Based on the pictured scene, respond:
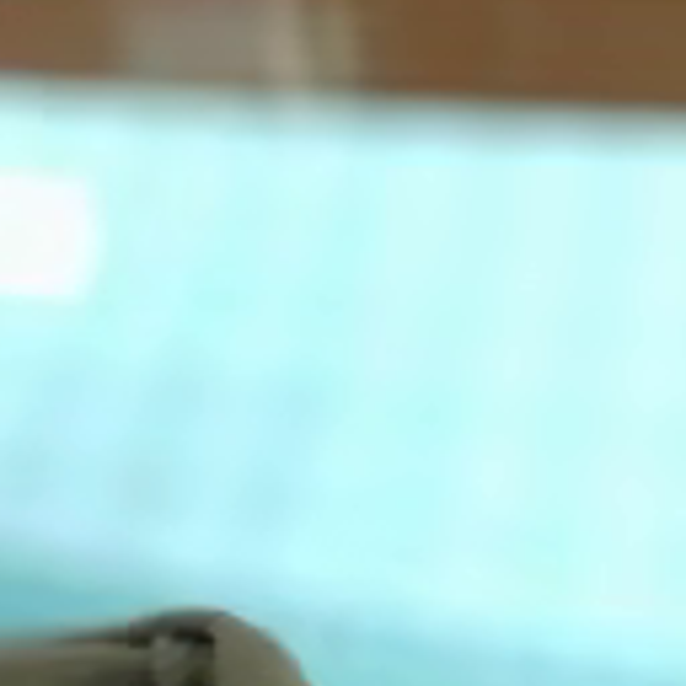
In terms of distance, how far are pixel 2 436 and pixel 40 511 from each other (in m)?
0.06

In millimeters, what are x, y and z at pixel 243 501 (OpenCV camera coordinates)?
(-56, 89, 690)

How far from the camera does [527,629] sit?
2.083 ft

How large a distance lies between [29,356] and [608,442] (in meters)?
0.35

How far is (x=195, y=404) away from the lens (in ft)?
2.38

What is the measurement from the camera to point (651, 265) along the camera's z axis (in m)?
0.74

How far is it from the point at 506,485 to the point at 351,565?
0.10 metres

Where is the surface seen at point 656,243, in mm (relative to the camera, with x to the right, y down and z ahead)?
(180, -56, 746)

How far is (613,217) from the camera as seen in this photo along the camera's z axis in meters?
0.76

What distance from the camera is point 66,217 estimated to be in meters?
0.79

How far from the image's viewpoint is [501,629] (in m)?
0.64

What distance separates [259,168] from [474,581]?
30.1 centimetres

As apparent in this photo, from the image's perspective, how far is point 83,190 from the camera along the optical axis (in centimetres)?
79.8

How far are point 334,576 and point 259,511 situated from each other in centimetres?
5.8

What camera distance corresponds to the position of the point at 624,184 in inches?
30.03

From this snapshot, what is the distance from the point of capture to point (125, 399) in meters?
0.73

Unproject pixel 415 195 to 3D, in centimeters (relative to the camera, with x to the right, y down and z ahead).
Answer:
(4.3, -8.9, 77.6)

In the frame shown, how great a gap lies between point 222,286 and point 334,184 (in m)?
0.10
